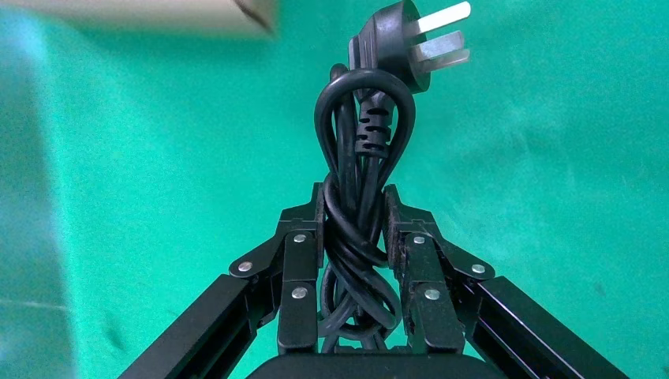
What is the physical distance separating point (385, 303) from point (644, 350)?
19.7cm

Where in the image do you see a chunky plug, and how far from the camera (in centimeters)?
(399, 39), 12.8 centimeters

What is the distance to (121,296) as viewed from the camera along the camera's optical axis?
1.022 feet

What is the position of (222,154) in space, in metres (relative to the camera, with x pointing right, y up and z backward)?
(-0.088, 0.031, -0.269)

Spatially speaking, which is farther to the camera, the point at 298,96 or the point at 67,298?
the point at 67,298

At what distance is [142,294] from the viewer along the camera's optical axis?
0.31 m

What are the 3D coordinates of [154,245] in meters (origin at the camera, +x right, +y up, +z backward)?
(-0.157, -0.045, -0.296)

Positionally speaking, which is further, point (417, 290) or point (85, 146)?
point (85, 146)

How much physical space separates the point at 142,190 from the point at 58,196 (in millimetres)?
92

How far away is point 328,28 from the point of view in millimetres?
235

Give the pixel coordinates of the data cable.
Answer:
(364, 143)

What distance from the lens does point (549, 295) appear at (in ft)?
0.75

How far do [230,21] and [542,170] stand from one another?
0.24m

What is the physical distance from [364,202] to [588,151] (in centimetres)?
16.1

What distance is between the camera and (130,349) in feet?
1.04

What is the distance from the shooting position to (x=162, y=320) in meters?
0.31

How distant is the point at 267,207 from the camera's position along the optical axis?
0.27m

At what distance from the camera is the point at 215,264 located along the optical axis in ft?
0.94

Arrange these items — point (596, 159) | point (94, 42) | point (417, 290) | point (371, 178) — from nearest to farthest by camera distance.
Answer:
point (417, 290), point (371, 178), point (596, 159), point (94, 42)
